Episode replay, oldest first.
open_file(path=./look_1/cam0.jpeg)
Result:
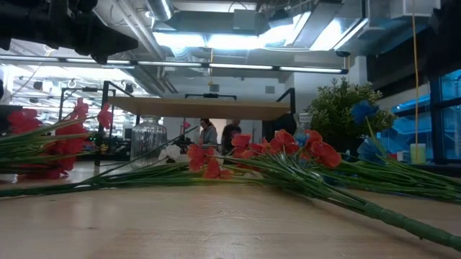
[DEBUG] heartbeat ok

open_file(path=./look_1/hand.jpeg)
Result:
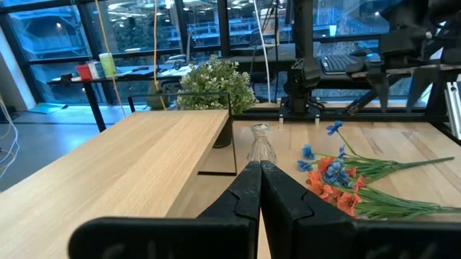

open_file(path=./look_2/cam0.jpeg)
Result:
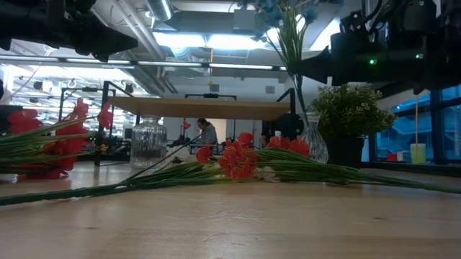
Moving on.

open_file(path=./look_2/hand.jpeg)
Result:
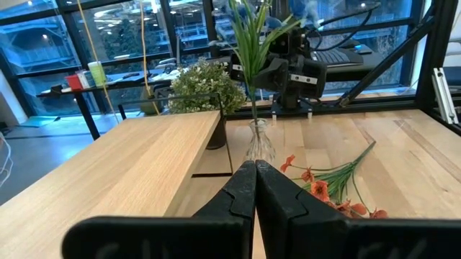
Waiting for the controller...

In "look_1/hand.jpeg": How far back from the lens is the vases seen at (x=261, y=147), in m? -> 0.45 m
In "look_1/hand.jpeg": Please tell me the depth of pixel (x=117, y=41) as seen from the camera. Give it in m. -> 3.11 m
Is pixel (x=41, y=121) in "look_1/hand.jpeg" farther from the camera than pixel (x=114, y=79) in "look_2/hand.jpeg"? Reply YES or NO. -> YES
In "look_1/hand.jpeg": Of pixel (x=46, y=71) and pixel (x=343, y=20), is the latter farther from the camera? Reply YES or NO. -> NO
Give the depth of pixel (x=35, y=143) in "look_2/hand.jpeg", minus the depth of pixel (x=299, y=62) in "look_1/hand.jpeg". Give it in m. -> 2.38 m
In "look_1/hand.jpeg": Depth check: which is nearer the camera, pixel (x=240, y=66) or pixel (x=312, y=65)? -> pixel (x=312, y=65)
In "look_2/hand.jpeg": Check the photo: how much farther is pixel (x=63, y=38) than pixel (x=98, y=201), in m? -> 2.91 m
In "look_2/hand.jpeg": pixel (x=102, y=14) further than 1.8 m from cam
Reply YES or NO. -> YES
